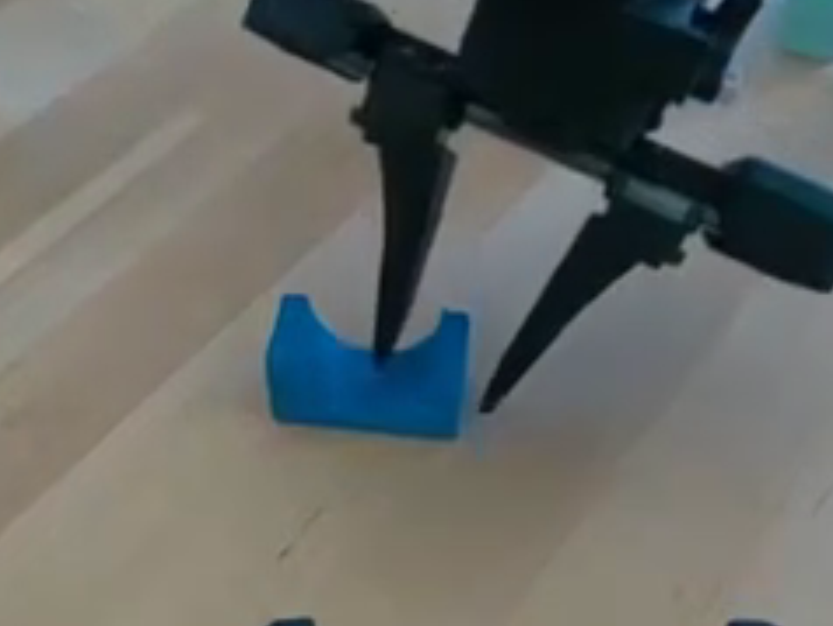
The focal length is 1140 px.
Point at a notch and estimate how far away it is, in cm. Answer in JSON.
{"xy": [365, 372], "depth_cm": 36.8}
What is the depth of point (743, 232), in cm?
31.6
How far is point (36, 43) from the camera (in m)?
0.49
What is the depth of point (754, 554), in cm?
34.6
